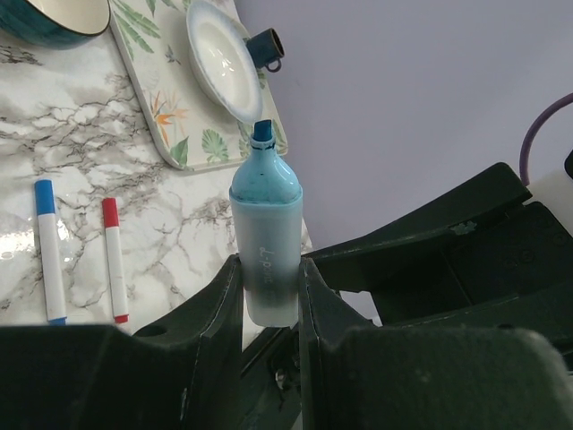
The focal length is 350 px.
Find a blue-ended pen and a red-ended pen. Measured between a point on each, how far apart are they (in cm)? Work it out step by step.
Blue-ended pen: pixel (49, 250), depth ≈ 28.1 cm
Red-ended pen: pixel (114, 260), depth ≈ 34.0 cm
Gap in the image plane ≈ 2.8 cm
Depth gap = 34.0 − 28.1 = 5.9 cm
Straight-line distance = √(gap in the image plane² + depth gap²) = √(2.8² + 5.9²) = 6.5 cm
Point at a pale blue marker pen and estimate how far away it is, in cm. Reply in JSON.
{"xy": [265, 224], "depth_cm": 11.3}
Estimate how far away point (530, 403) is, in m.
0.03
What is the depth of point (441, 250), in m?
0.18
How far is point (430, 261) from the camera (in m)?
0.19
